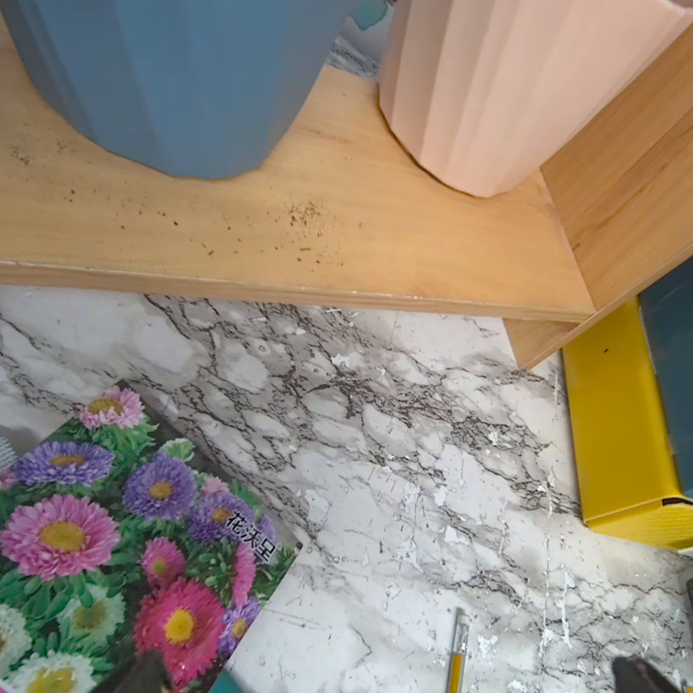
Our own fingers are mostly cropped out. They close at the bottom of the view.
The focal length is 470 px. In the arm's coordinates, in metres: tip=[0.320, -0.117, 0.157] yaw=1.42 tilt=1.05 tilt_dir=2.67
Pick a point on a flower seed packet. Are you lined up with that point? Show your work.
Flower seed packet: pixel (109, 555)
Where the gripper would land, going straight down: (234, 685)
Error right in the picture ≈ -0.057 m
Error up in the picture ≈ 0.043 m
Picture right, in the arm's axes = (cos(yaw), sin(yaw)) = (cos(1.42), sin(1.42)) = (0.150, 0.989)
Picture up, in the arm's axes = (-sin(yaw), cos(yaw)) = (-0.989, 0.150)
Move = error right × picture right + error up × picture up = -0.057 × (0.150, 0.989) + 0.043 × (-0.989, 0.150) = (-0.051, -0.050) m
Target = tip + move = (0.320, -0.117) + (-0.051, -0.050) = (0.269, -0.167) m
Distance to move = √((-0.051)² + (-0.050)²) = 0.071 m
Lined up (within 0.02 m)? 0.071 ≥ 0.02, so no
